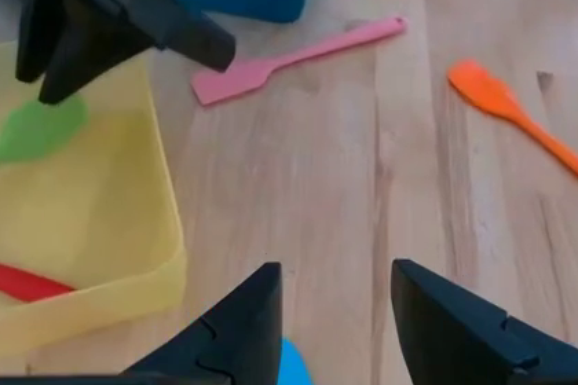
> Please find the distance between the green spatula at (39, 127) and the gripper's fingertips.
approx 0.282 m
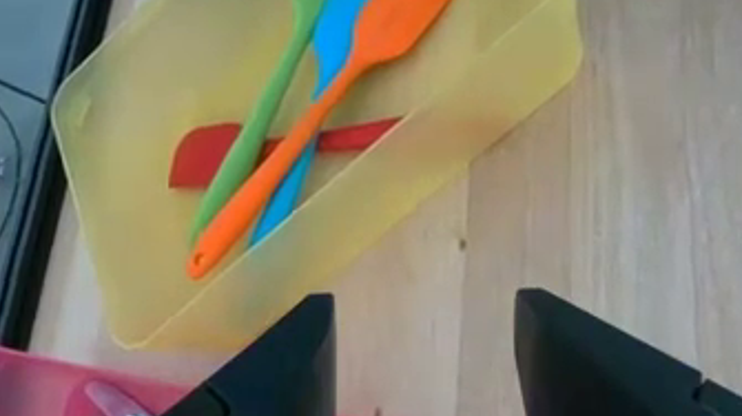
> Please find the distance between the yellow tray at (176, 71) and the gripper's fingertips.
approx 0.336 m
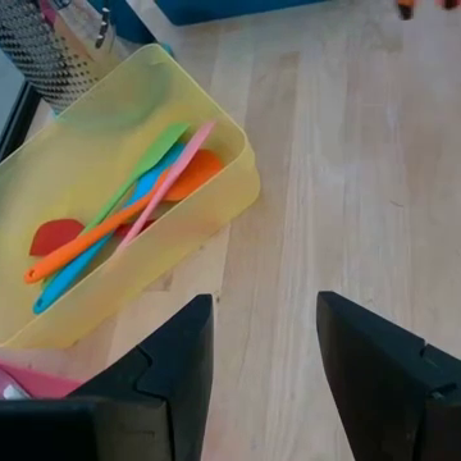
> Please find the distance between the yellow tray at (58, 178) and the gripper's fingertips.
approx 0.388 m
